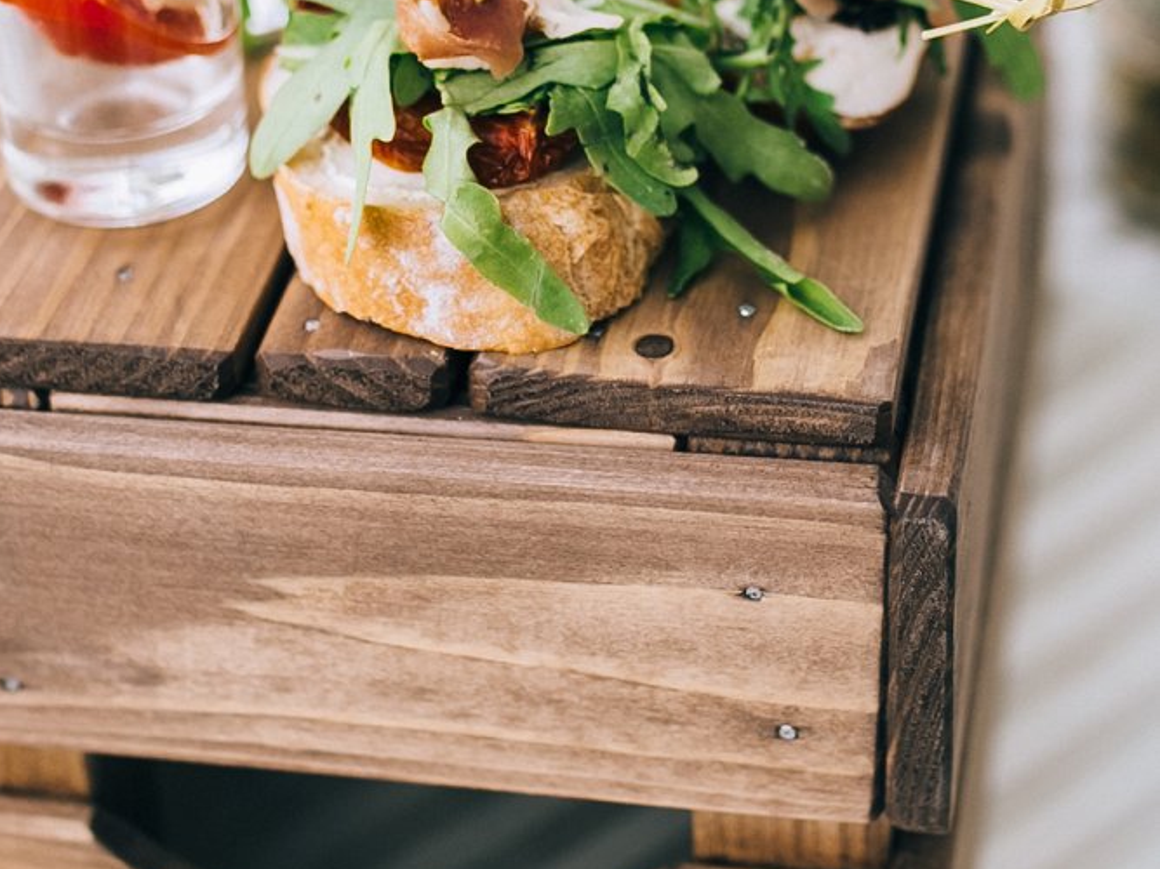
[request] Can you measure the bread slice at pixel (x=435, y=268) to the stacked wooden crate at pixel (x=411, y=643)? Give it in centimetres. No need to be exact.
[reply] approx. 6 centimeters
